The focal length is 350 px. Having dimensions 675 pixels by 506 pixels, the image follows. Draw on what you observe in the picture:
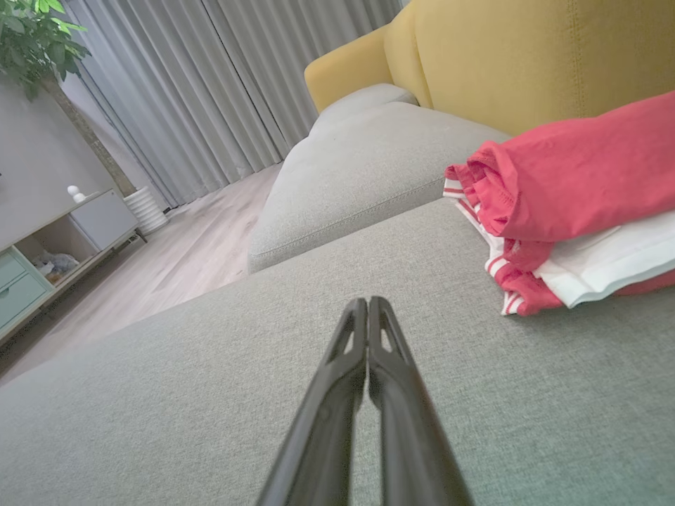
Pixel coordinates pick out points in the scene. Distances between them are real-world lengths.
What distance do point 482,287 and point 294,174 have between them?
2.487 feet

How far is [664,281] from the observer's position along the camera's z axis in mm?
164

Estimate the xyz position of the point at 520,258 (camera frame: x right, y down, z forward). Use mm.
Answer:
(106, 3, 194)

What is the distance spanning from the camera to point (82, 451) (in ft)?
0.862

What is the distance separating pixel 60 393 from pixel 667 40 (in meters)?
0.831

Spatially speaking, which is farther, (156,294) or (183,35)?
(183,35)

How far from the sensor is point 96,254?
251.9 centimetres

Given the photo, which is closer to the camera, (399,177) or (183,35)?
(399,177)

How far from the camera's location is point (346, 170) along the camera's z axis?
0.719 m

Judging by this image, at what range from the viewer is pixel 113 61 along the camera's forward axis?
3.392 meters

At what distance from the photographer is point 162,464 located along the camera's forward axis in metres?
0.215

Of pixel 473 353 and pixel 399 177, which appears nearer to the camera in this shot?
pixel 473 353

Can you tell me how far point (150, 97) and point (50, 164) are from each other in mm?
1158

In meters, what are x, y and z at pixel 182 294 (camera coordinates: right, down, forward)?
(-0.696, 0.191, 1.601)

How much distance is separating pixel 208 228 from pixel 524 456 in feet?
8.465

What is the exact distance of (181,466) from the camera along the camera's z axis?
20.5 centimetres

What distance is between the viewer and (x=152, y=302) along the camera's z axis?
168.7 centimetres

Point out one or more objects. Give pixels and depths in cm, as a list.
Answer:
- garment (624, 190): 18.1 cm
- TV cabinet (4, 280): 189.4 cm
